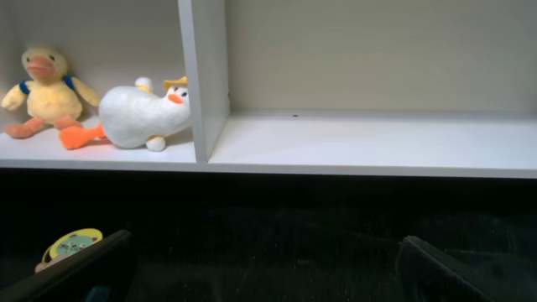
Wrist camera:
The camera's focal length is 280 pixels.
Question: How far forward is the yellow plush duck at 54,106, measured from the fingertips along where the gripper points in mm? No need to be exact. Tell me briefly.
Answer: 288 mm in the pointing direction.

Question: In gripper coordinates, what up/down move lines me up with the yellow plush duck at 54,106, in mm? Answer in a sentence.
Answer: You'd move 48 mm down.

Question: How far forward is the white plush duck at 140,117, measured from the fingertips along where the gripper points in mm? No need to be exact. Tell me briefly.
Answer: 220 mm in the pointing direction.

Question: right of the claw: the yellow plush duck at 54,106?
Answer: no

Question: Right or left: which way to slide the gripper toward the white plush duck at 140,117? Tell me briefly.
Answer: Should be left.

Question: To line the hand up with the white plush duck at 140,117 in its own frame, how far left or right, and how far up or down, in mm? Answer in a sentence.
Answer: Shift 149 mm left and 38 mm down.

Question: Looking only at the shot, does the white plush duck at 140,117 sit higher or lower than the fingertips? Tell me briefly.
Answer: In the shot, the white plush duck at 140,117 appears higher than the fingertips.

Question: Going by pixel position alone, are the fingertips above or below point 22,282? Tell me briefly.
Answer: The fingertips appear above point 22,282 in the frame.

